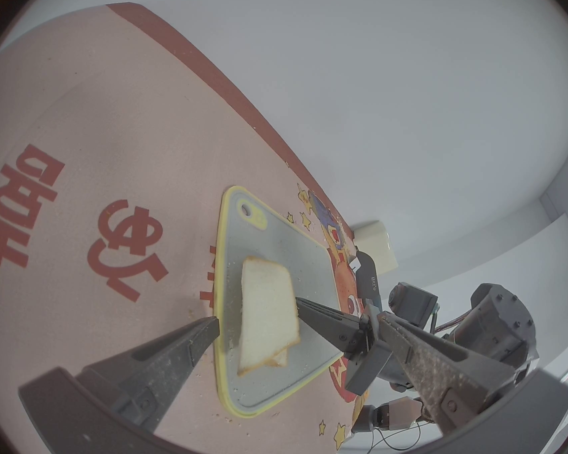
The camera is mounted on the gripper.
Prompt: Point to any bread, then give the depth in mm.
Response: <266, 314>, 111 millimetres

